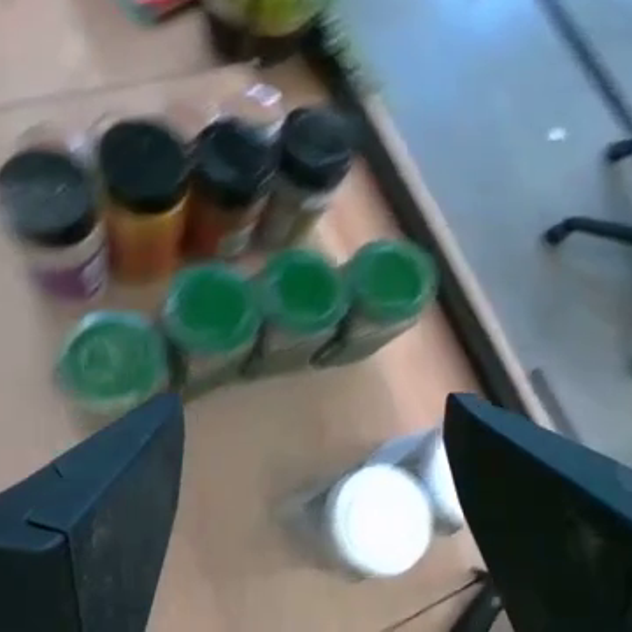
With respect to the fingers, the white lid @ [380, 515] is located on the right.
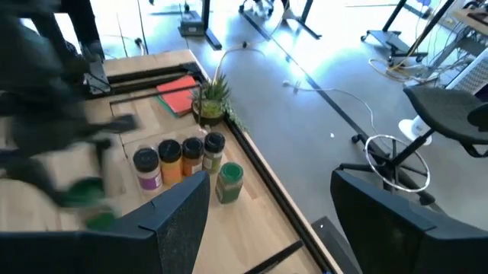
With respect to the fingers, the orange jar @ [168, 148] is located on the left.
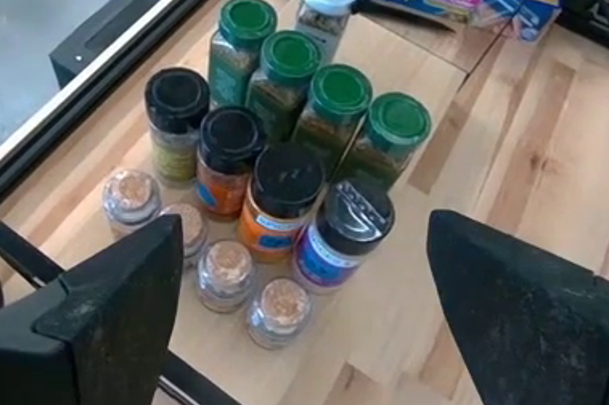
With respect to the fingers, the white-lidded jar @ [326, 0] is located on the right.
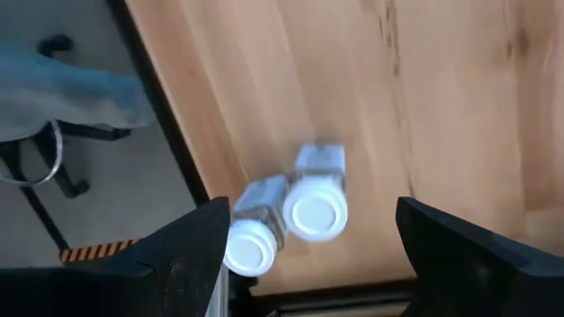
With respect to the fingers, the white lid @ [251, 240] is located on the left.
